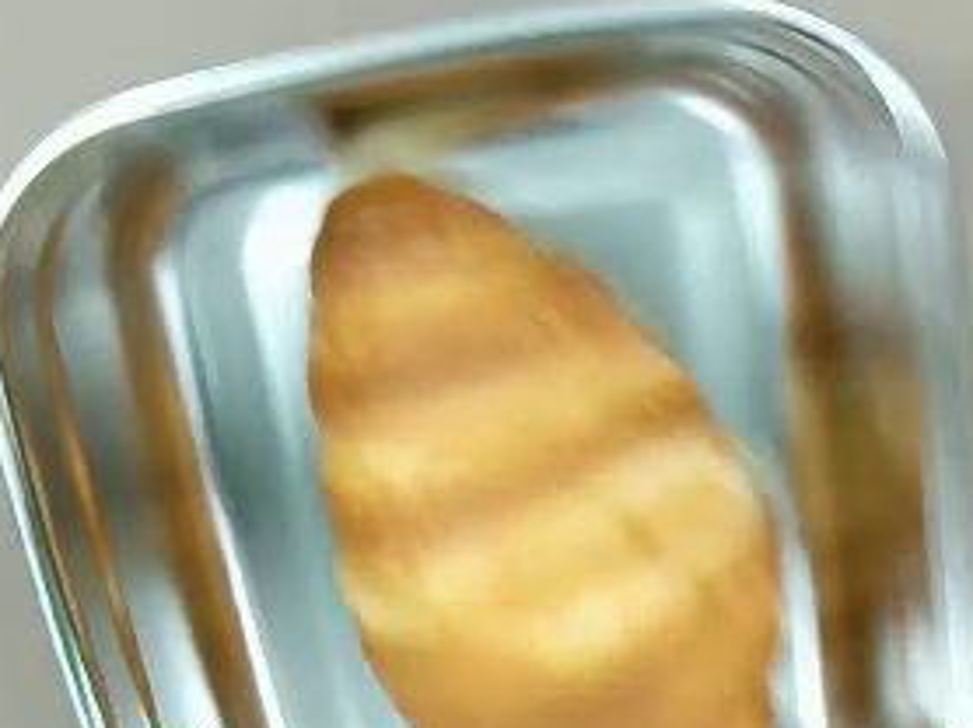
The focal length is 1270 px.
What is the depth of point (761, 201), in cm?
20.5
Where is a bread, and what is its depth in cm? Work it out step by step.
Location: (558, 547)
Edges: (372, 668), (725, 440)
Apparent size = sqrt((725 - 372)**2 + (668 - 440)**2) = 420 px
Physical size ~ 6.4 cm
Distance = focal length * physical size / apparent size = 1270 * 6.4 / 420 = 19.4 cm
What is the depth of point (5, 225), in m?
0.147
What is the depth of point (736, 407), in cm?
21.7
